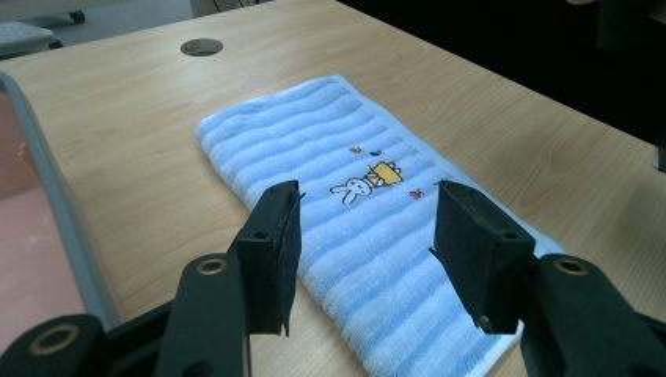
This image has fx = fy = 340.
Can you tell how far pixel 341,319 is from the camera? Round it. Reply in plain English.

Approximately 18 centimeters.

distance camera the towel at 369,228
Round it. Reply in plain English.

Maybe 22 centimeters.

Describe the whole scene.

A folded blue towel with wavy ridges and a small embroidered rabbit rests on a light wood table. Two black gripper fingers reach in from the bottom of the view, and part of a pink container with a grey rim is visible on the left. The table has a round grommet near its far edge, and the area to the upper right is dark.

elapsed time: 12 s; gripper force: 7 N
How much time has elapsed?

The elapsed time is 12 seconds.

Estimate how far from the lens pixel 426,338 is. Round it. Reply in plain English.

18 centimeters from the camera.

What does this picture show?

A folded light blue towel with an embroidered white rabbit lies on a wooden table between two black gripper fingers.

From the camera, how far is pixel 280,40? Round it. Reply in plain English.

Approximately 43 centimeters.

